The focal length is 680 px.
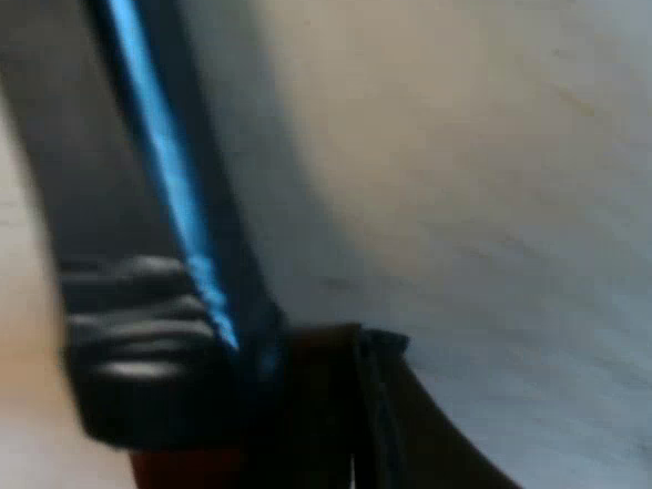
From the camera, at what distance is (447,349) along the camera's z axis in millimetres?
112

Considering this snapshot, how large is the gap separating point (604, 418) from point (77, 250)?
9.2 cm

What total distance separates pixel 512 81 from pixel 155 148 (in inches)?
1.97

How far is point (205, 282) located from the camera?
0.105m

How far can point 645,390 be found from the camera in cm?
11.3

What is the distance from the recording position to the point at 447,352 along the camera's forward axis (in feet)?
0.369

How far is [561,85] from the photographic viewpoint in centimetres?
9.3

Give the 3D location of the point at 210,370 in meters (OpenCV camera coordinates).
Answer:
(-0.018, 0.020, 0.106)

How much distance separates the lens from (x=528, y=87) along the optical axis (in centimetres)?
9.4

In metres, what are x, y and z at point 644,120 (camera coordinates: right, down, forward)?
(0.044, -0.017, 0.095)

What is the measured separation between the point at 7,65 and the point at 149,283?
36 millimetres

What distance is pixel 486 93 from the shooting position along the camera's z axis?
94mm

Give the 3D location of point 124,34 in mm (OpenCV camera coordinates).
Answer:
(-26, -27, 88)

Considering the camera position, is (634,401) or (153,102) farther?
(634,401)

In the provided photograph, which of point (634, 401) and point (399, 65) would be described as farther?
point (634, 401)

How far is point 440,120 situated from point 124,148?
0.146 ft

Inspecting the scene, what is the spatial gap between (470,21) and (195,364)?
0.064 m

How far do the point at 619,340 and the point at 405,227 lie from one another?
4.0 cm

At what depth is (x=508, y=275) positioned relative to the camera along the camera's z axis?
0.106 metres

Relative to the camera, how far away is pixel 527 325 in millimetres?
109
